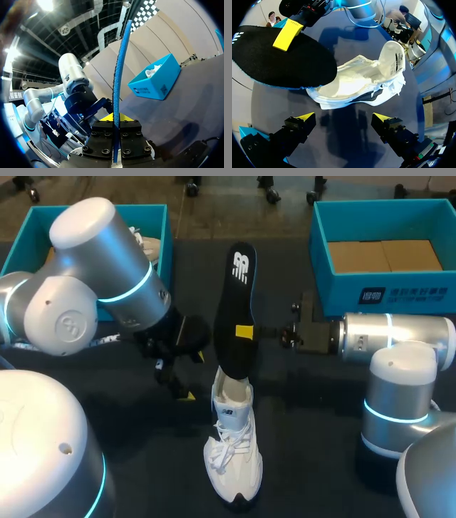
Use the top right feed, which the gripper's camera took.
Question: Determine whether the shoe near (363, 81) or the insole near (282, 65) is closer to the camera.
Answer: the insole

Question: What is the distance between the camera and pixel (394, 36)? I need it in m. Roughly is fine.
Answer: about 1.34 m

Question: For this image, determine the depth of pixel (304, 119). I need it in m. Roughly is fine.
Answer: about 0.07 m

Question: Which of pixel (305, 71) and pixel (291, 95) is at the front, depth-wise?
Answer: pixel (305, 71)

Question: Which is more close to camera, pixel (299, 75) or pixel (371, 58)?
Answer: pixel (299, 75)

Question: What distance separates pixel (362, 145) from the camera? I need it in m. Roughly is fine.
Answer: about 0.17 m

